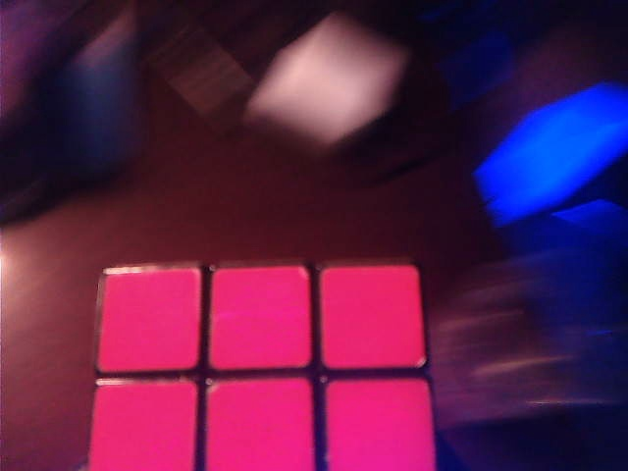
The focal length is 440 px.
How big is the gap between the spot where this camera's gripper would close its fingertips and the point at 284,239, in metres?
0.214

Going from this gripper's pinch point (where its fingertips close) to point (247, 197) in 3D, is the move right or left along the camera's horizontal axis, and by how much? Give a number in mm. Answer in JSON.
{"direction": "left", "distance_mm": 43}

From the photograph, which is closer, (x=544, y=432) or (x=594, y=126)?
(x=544, y=432)

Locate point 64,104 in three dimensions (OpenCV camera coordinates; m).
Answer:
(-0.171, -0.088, 0.298)

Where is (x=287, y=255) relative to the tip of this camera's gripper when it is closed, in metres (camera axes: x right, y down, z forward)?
(-0.014, -0.025, 0.206)

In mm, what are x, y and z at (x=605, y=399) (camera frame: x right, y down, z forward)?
(203, 117, 320)

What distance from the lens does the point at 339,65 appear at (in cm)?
35.1

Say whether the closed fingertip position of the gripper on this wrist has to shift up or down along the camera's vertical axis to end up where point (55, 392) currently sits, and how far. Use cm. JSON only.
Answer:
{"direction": "down", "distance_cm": 4.2}

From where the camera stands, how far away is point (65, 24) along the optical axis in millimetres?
324

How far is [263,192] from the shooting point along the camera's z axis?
0.318 metres

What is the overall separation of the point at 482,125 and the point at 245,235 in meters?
0.250

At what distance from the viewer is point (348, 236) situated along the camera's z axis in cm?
32.0

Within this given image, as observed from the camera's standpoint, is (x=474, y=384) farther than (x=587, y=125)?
No

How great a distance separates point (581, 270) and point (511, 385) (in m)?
0.127

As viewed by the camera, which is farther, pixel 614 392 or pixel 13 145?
pixel 614 392

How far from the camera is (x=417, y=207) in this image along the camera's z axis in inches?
13.72

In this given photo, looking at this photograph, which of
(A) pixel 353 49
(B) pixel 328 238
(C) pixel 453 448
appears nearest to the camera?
(C) pixel 453 448

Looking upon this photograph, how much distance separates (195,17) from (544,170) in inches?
13.08

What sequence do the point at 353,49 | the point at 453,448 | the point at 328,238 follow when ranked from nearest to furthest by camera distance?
the point at 453,448, the point at 328,238, the point at 353,49

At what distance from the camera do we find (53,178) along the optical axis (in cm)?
27.9

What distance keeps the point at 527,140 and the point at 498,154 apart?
0.043 meters

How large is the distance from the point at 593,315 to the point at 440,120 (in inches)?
7.97

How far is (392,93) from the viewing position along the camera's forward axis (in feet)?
1.300

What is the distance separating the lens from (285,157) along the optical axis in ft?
1.104

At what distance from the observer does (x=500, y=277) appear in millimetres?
340

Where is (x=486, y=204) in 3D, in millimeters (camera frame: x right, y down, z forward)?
(135, -27, 369)

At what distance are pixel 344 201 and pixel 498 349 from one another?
0.496 feet
